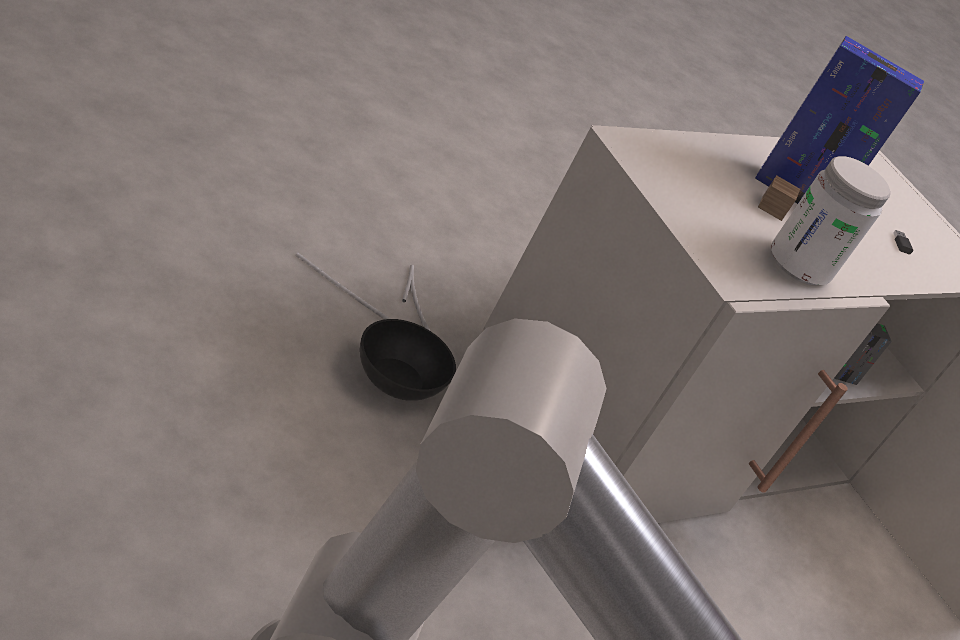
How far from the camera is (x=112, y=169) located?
154.8 cm

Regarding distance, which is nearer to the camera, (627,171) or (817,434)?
(627,171)

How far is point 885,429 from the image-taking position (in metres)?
1.602

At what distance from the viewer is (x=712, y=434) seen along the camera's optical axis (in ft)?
4.454

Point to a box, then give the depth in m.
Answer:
[842, 116], 1.344 m

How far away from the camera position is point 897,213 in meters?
1.490

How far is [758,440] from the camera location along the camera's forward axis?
1.416 meters

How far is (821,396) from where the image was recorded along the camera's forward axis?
1459 mm

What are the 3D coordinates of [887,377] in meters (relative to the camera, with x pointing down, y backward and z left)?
(0.068, -1.544, -0.484)

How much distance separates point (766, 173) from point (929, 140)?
136.7 centimetres

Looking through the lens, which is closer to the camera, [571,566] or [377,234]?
[571,566]

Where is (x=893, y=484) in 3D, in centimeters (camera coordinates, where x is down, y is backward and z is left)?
(20.3, -160.1, -51.0)

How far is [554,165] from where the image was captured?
196.2 cm

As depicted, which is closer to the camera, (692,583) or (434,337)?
(692,583)

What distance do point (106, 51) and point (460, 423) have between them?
3.606 ft

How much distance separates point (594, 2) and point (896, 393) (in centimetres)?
120.5

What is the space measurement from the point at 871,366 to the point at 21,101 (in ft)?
3.467

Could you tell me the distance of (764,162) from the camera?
1.422 metres
